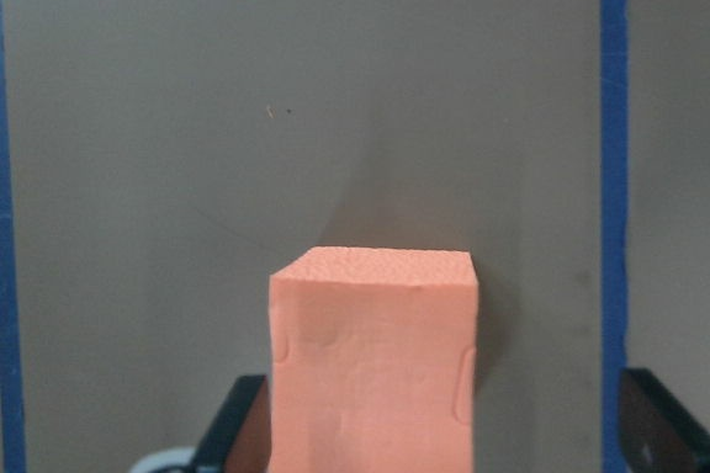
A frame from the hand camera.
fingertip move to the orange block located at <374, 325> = left: 18 millimetres; up: 17 millimetres; back: 0 millimetres
